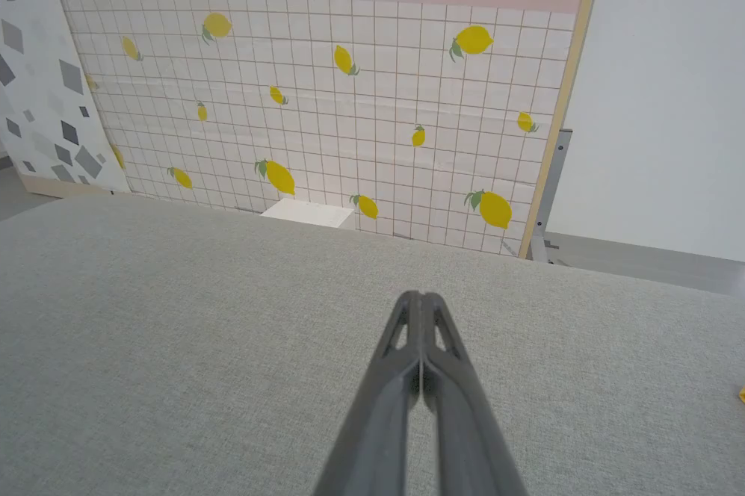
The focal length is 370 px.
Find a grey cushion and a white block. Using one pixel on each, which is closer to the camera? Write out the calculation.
Grey cushion: at (156, 327), depth: about 30.1 cm
White block: at (322, 211), depth: about 99.0 cm
Comparison: 30.1 < 99.0
Closer: grey cushion
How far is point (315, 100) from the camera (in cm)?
87.5
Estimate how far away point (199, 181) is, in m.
1.100
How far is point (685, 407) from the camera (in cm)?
26.4
